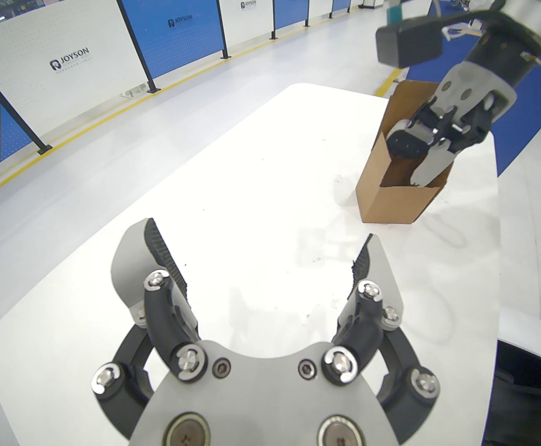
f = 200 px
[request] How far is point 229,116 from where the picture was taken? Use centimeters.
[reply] 195.8 centimeters.
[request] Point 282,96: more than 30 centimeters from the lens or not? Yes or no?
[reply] Yes.
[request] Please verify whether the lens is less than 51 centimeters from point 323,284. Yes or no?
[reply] Yes.
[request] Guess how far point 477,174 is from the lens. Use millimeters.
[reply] It's 385 millimeters away.
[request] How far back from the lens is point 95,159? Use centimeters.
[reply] The camera is 167.6 centimeters from point 95,159.
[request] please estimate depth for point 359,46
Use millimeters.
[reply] Roughly 3112 millimeters from the viewpoint.
